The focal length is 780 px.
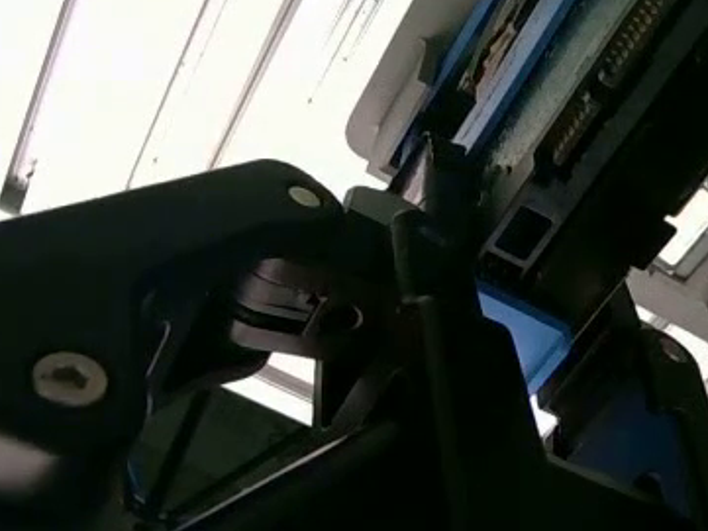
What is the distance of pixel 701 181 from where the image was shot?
0.10m

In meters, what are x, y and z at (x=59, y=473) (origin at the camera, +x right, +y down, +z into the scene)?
(-0.024, 0.017, 0.066)

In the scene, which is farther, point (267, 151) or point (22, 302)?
point (267, 151)

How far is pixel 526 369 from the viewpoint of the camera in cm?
11.8

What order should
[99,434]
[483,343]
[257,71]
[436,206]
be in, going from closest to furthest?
[99,434] → [483,343] → [436,206] → [257,71]

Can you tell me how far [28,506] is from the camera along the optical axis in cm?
6.8

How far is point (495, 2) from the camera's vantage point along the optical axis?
7.49 inches

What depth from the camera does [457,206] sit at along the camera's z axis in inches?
4.96

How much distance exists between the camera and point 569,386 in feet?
0.41

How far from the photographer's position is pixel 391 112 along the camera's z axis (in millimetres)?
254

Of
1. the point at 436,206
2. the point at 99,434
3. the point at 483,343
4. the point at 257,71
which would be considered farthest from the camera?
the point at 257,71

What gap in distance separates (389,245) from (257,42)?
17.2 cm

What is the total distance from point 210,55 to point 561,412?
0.19 metres

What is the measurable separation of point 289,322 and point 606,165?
0.05 metres

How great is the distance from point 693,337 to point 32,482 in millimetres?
286

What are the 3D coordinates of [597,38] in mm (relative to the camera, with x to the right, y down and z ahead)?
(34, -32, 106)

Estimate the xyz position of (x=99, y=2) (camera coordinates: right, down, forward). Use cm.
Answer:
(-8.3, -8.7, 26.8)

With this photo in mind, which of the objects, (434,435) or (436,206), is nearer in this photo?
(434,435)

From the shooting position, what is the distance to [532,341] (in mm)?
115

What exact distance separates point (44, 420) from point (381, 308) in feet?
0.17

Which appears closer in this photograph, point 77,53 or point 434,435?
point 434,435

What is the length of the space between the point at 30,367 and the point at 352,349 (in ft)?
0.16

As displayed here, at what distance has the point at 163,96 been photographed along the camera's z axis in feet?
0.93
